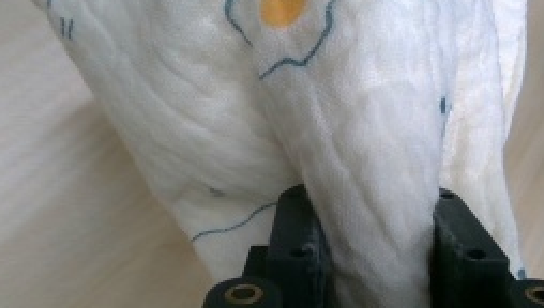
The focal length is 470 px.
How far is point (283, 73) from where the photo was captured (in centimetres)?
8.5

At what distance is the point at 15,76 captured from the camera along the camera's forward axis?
0.565 feet

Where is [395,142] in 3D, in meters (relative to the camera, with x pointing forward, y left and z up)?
(0.081, -0.022, 0.002)

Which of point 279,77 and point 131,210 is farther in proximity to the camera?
point 131,210

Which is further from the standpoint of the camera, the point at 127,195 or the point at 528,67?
the point at 528,67

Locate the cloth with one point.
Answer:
[375, 257]

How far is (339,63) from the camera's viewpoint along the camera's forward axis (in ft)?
0.266

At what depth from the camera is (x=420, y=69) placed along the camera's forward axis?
0.269 feet

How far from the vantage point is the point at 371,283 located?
81 mm

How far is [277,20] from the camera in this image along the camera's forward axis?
0.085m

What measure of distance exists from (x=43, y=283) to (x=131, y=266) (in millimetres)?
27

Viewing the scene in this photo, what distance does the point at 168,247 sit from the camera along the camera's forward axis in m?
0.172

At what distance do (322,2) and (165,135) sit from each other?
1.65 inches

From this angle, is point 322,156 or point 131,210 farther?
point 131,210

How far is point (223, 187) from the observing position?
10.3 centimetres

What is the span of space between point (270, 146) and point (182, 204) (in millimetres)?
31

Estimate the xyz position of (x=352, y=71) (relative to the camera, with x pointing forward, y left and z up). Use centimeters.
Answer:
(8.1, -1.4, 1.4)
